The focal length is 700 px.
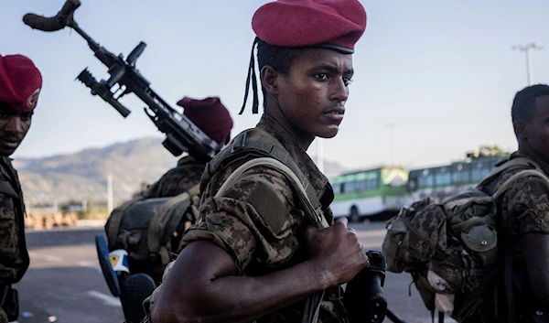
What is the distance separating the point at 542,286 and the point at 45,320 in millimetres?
7712

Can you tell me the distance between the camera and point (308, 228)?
6.61ft

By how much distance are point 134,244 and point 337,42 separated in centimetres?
267

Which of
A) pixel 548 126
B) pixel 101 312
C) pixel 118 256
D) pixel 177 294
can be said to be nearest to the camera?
pixel 177 294

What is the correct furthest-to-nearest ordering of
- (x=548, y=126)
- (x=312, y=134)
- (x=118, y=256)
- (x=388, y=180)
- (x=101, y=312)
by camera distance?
(x=388, y=180)
(x=101, y=312)
(x=118, y=256)
(x=548, y=126)
(x=312, y=134)

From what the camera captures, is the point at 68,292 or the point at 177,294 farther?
the point at 68,292

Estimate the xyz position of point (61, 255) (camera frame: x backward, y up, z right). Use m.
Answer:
(-20.31, -2.74, -6.19)

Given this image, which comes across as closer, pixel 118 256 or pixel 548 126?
pixel 548 126

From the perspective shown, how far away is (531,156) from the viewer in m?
3.57

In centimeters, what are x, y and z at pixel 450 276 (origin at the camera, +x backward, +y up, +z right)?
(-346, -57, 87)

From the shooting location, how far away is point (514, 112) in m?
3.68

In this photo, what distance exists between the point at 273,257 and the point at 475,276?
6.16ft

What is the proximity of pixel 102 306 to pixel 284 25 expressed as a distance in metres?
8.94

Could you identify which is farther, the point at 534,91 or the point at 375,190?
the point at 375,190

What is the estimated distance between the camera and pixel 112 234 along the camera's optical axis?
180 inches

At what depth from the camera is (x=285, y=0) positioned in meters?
2.23

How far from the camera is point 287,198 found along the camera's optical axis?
193 cm

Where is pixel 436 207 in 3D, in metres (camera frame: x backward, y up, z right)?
(-3.65, -0.24, 0.85)

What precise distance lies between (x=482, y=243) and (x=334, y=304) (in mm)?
1480

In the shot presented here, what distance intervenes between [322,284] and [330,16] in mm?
820

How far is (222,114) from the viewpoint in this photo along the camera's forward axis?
4984 millimetres

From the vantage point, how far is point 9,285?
3.56m

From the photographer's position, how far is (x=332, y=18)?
84.7 inches
